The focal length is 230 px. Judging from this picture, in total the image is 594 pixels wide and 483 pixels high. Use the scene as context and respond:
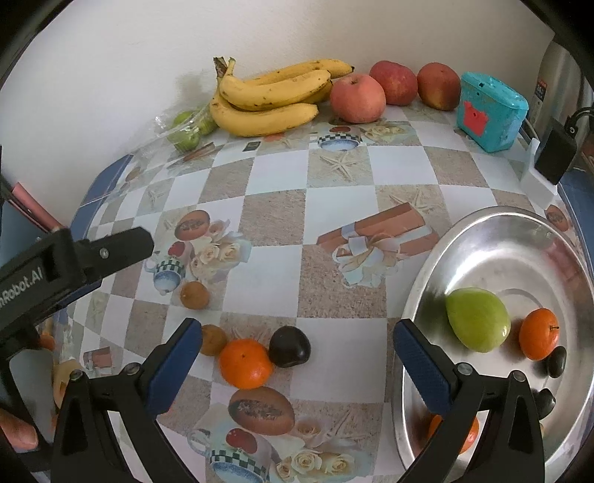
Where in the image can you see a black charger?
(555, 154)

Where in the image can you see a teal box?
(490,111)

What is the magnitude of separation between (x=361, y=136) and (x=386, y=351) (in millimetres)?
230

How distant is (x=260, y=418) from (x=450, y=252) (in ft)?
0.594

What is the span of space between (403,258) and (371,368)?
0.283 ft

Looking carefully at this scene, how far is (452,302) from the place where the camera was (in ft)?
0.409

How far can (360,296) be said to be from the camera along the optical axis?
0.162 m

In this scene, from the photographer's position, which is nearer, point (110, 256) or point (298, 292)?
point (110, 256)

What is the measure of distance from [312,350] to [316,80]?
300 millimetres

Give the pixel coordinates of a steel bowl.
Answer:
[494, 230]

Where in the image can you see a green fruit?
(477, 320)

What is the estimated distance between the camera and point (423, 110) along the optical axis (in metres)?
0.246

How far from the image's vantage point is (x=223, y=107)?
273 millimetres

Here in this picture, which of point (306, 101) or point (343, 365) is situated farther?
point (306, 101)

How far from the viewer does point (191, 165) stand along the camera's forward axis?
0.978ft

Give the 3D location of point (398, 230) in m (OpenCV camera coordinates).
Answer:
(0.086, -0.021, 0.176)

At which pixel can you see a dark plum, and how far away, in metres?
(290,346), 0.139 metres

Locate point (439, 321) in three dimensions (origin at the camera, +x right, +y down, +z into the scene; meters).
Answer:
(0.101, 0.046, 0.132)

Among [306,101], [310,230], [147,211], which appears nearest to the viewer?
[310,230]

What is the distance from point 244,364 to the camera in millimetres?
132

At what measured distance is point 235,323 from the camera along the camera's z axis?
6.96 inches

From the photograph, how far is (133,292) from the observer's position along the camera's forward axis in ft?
0.729
